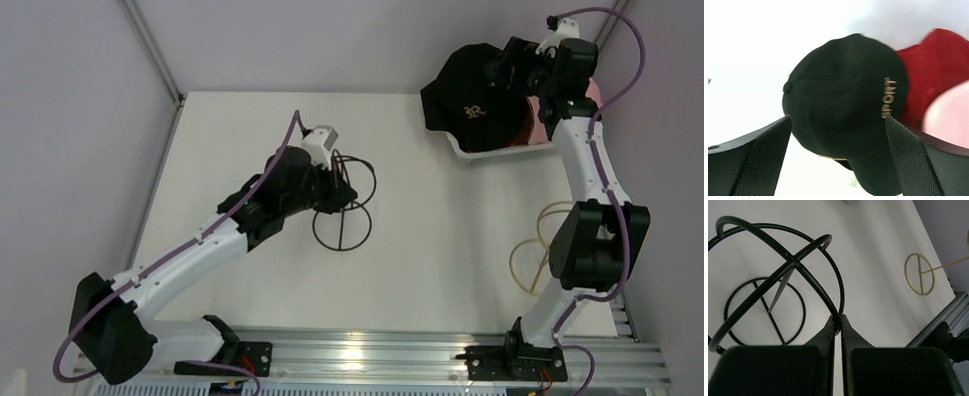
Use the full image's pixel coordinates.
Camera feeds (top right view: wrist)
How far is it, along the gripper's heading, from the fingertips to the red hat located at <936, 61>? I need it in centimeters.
7.2 centimeters forward.
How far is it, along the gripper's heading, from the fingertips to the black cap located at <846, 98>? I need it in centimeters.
3.2 centimeters forward.
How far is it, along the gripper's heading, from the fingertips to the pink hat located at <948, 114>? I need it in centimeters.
2.7 centimeters forward.
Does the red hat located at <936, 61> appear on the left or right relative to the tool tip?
Right!
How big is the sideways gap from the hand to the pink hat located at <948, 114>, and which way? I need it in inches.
Just about 5.6 inches to the right.
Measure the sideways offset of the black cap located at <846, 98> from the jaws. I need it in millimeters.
Roughly 11 millimeters to the right for the black cap located at <846, 98>.
